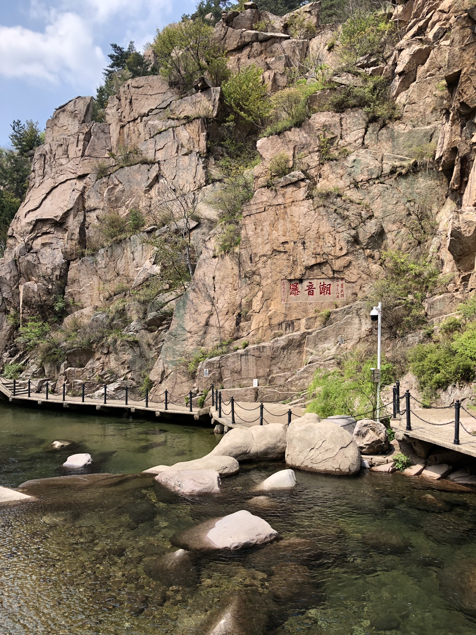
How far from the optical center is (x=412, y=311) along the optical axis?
17.1 meters

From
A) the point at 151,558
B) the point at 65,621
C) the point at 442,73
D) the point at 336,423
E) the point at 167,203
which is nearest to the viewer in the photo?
the point at 65,621

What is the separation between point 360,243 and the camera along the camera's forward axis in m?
20.0

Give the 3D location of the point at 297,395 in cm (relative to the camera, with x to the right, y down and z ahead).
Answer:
(269, 352, 1867)

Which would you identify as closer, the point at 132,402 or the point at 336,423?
the point at 336,423

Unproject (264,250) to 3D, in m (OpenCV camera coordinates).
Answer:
(1.36, -3.43, 21.27)

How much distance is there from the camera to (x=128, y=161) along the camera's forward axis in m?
34.2

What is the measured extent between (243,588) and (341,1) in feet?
161

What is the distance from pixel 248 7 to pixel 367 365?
1299 inches

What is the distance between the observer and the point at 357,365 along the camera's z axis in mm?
17109

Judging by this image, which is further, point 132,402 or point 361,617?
point 132,402

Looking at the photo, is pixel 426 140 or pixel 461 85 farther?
pixel 426 140

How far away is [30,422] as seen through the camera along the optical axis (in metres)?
21.3

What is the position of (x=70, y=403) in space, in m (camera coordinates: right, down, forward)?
(-9.58, 4.95, 23.73)

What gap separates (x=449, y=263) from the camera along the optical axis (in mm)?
17094

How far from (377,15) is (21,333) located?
32817 millimetres

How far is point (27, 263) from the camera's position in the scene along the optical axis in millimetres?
35062

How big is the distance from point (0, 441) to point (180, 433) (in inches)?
297

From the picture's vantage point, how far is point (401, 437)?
11.8 metres

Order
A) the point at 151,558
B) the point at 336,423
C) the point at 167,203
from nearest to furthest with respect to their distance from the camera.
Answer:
1. the point at 151,558
2. the point at 336,423
3. the point at 167,203

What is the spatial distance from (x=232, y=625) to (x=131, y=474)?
7605 mm

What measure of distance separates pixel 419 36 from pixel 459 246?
12.8 meters

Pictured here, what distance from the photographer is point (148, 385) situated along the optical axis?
923 inches
